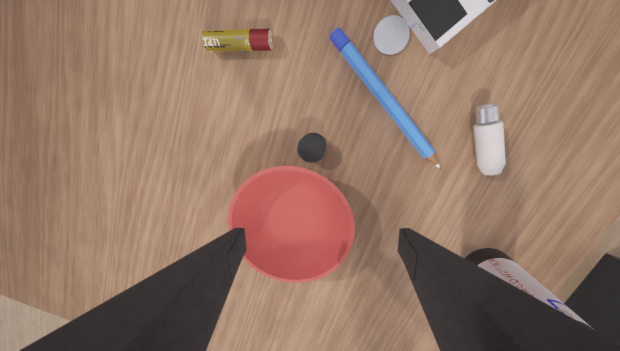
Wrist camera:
* **the plug lateral displacement relative to the gripper (millimetres; count right as positive):** 120
* **shift to point the gripper at the coin at <391, 35> (millimetres; use signs: + is right and up):** (50, 118)
* **wrist-cam end effector alignment to the battery (millimetres; use signs: + is right and up):** (-62, 114)
* **lateral move to align with the bowl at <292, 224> (millimetres; positive means right):** -25
* **pre-approach fingertip alignment for the cap at <311, 148> (millimetres; count right and up as positive):** (-7, 37)
* **the pencil horizontal side vs hand:** right
